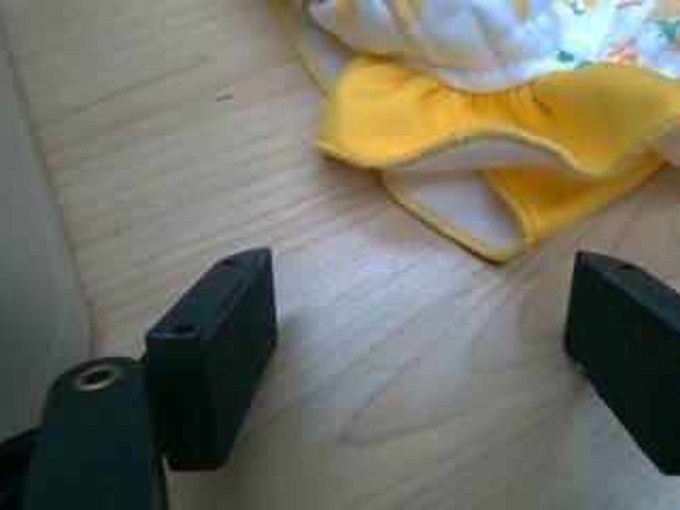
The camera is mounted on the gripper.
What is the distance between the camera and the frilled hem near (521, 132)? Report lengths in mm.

97

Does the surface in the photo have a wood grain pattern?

Yes, the surface shows a wood grain pattern.

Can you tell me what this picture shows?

A robot gripper's dark jaws are open over a light wood-grain surface, with a printed white cloth item with yellow ruffled trim near the top and a pale smooth object along the left edge.

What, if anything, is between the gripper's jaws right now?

Nothing is held in the gripper; its jaws are open and empty.

